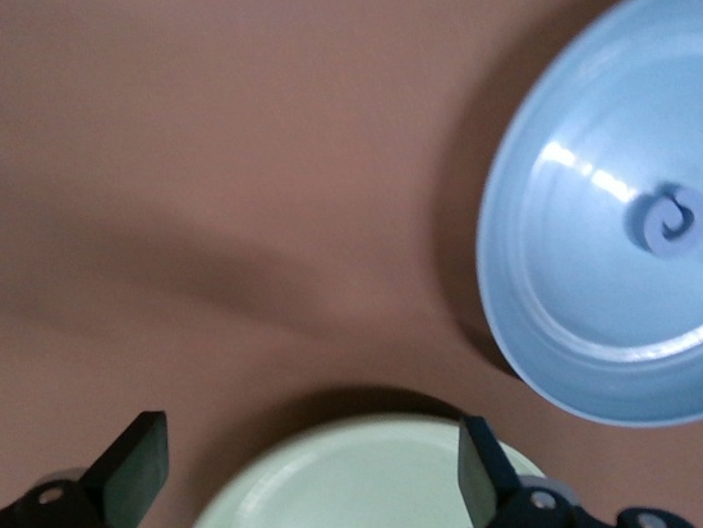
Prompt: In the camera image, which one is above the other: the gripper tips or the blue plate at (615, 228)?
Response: The blue plate at (615, 228)

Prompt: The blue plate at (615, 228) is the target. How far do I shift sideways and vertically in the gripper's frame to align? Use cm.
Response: Right by 12.9 centimeters, then up by 6.8 centimeters

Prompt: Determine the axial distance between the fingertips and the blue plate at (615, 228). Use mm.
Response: Approx. 59 millimeters

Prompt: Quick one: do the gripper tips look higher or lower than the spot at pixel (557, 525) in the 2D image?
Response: Higher

